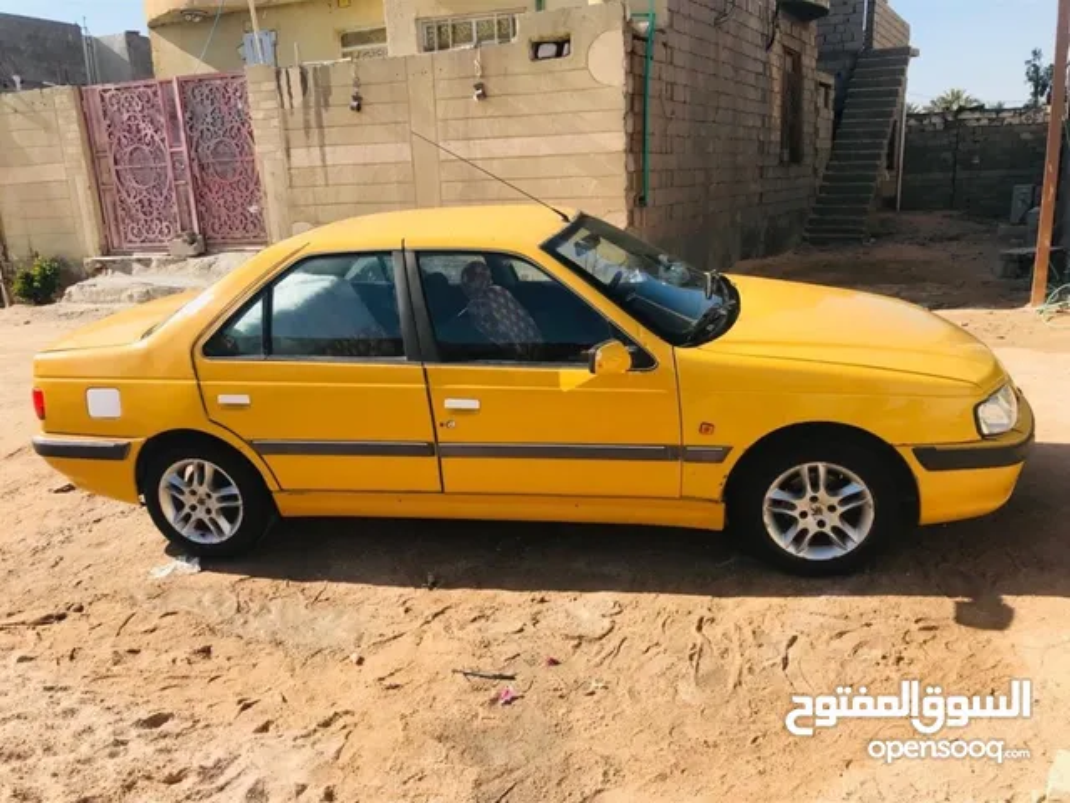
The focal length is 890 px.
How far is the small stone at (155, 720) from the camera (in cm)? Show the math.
Endpoints: (135, 726), (172, 713)
True span ≈ 13.9 cm
Apparent span = sqrt((172 - 135)^2 + (726 - 713)^2) = 39 px
Distance = focal length * true span / apparent span = 890 * 13.9 / 39 = 317.2 cm
